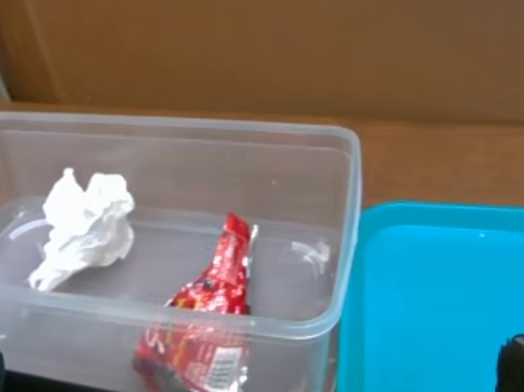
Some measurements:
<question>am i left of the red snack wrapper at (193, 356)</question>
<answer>no</answer>
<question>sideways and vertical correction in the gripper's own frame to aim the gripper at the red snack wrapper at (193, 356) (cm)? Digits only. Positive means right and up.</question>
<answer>(-3.0, -13.1)</answer>
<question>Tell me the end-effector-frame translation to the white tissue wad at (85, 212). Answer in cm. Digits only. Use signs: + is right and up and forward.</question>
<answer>(-11.4, -10.7, 23.6)</answer>
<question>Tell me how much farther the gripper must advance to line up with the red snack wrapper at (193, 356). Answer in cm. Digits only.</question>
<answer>12.9</answer>
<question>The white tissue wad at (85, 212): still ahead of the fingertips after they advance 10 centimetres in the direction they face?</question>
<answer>yes</answer>
